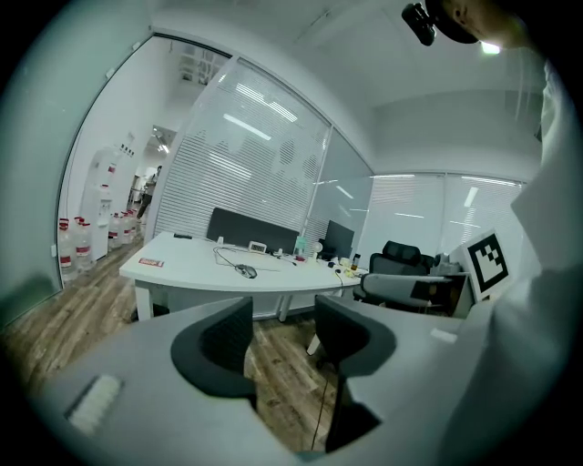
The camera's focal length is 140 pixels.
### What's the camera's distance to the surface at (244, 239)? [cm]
103.9

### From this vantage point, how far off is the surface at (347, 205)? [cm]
182.1

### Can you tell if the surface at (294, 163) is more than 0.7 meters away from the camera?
Yes.

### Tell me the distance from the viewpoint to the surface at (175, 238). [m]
0.685

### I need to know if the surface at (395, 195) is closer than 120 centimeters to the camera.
No.

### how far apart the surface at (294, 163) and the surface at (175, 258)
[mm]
1216

